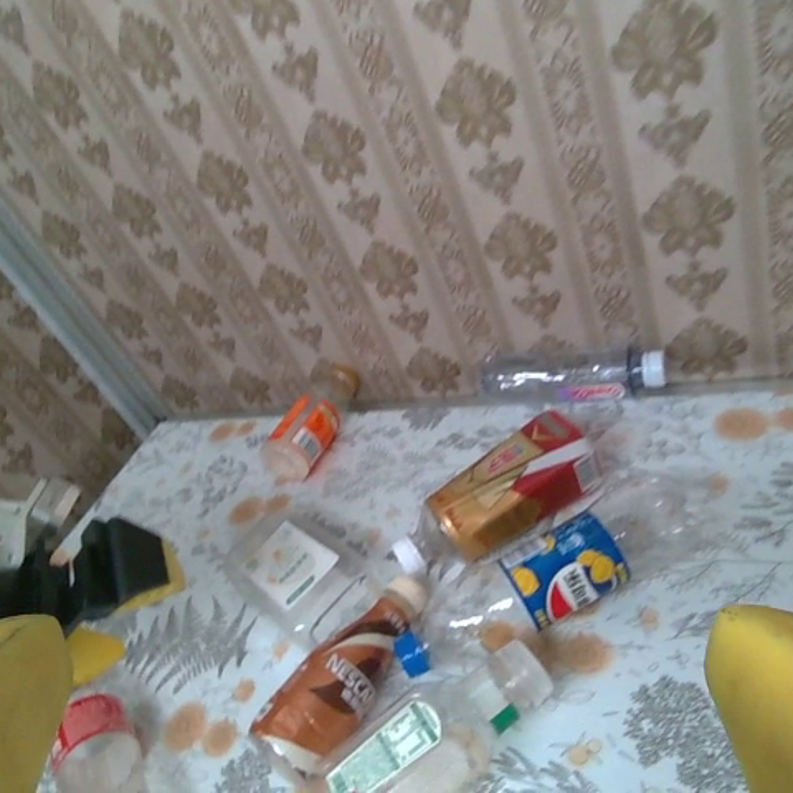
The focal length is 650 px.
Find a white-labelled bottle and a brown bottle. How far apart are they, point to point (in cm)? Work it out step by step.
White-labelled bottle: pixel (432, 744), depth ≈ 38.4 cm
Brown bottle: pixel (318, 709), depth ≈ 43.4 cm
Difference across the image ≈ 7.3 cm
Depth difference = 43.4 − 38.4 = 5.0 cm
Distance = √(difference across the image² + depth difference²) = √(7.3² + 5.0²) = 8.8 cm
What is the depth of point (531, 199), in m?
0.560
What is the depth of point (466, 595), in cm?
52.3
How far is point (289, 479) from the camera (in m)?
0.733
